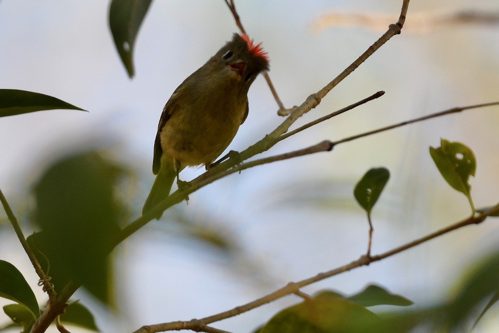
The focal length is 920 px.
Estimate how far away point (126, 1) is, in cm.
65.9
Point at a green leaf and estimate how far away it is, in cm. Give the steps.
Position in the image: (80, 221)
Endpoints: (77, 155), (85, 287)
Size in the image = sqrt((85 - 77)^2 + (287 - 155)^2) = 132 px
True size: about 4.7 cm
Depth = focal length * true size / size in the image = 920 * 4.7 / 132 = 32.8 cm
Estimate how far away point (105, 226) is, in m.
0.327
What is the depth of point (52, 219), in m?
0.324
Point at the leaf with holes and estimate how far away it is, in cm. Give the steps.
Position in the image: (455, 165)
Endpoints: (441, 138), (470, 198)
Size in the image = sqrt((470 - 441)^2 + (198 - 138)^2) = 67 px
True size: about 3.8 cm
Depth = focal length * true size / size in the image = 920 * 3.8 / 67 = 52.2 cm
